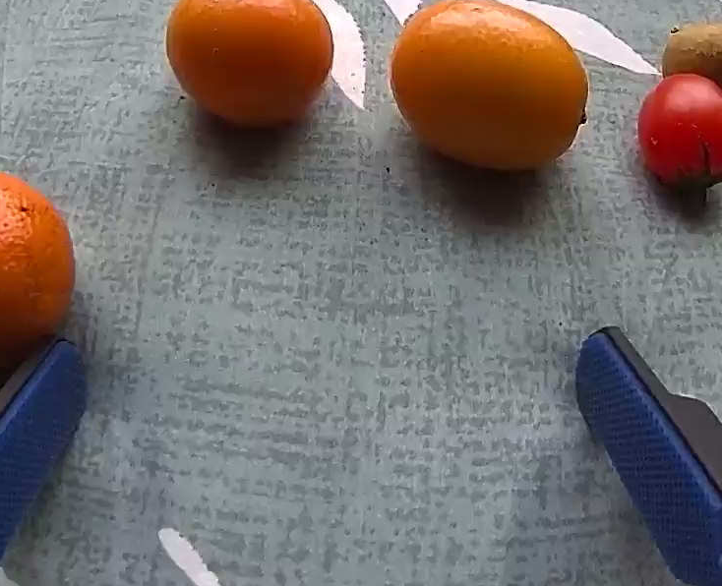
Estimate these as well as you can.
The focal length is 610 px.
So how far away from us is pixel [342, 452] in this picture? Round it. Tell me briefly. Pixel [342, 452] sits about 4 inches away.
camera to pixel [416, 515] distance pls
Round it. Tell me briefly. 4 inches.
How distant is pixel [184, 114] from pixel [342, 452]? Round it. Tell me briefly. Looks like 3 inches.
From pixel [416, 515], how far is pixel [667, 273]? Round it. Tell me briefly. Around 3 inches.
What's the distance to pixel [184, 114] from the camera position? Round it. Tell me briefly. 5 inches, roughly.
